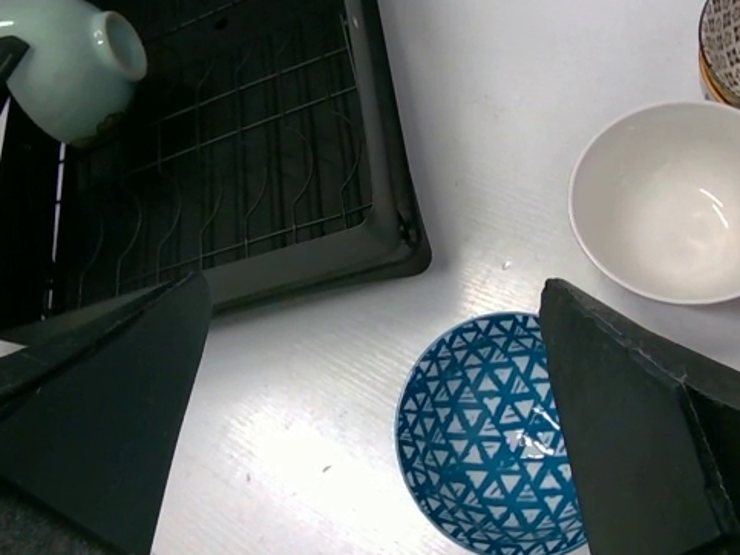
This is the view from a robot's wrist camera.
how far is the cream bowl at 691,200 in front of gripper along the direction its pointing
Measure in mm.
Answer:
~158mm
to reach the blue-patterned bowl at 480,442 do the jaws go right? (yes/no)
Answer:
yes
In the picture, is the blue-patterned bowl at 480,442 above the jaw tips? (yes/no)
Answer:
no
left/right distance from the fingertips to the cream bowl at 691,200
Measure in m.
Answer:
0.184m to the right
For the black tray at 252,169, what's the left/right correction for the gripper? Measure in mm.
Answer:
104mm to the left
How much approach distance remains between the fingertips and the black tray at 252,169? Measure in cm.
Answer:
~24.3cm
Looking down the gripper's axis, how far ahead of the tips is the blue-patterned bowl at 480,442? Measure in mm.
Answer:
~39mm
